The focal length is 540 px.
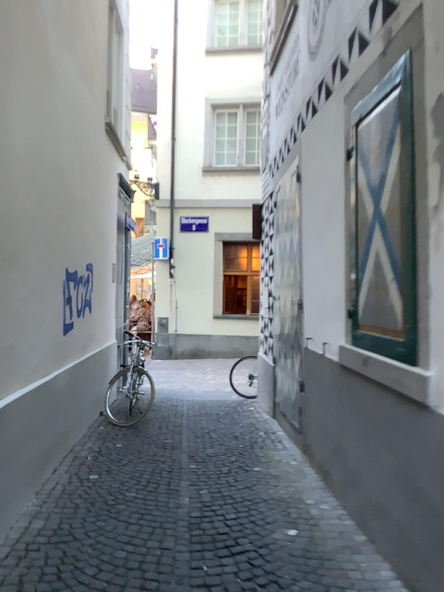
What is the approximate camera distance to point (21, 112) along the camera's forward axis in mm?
3305

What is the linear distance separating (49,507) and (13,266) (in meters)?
1.54

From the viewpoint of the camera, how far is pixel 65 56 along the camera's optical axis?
14.7 ft

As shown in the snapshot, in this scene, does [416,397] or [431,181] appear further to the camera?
[416,397]

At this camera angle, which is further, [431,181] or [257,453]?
[257,453]

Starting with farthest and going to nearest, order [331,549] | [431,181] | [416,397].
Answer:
[331,549]
[416,397]
[431,181]

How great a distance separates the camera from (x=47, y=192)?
3.99 metres

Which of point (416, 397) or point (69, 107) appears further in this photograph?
point (69, 107)

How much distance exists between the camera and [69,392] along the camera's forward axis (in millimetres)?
4766

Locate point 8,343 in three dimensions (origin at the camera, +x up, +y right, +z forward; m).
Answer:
(-0.28, -1.24, 3.14)

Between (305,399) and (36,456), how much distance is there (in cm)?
229

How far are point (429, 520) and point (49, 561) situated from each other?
185 cm

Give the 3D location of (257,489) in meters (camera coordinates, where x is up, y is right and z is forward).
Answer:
(-1.41, 0.26, 3.97)

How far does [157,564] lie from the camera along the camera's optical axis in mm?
2828

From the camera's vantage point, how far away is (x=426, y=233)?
2440mm

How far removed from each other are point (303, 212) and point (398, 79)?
2.17m

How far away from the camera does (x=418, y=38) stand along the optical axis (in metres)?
2.39

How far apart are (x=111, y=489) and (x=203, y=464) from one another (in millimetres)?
933

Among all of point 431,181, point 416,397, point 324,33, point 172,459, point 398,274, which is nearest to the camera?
point 431,181

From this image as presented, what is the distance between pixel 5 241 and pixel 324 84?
2553 millimetres

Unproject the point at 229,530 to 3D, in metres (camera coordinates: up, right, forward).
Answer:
(-1.41, 0.04, 3.26)

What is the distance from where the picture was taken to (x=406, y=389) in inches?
105

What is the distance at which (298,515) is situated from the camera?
3.49 m
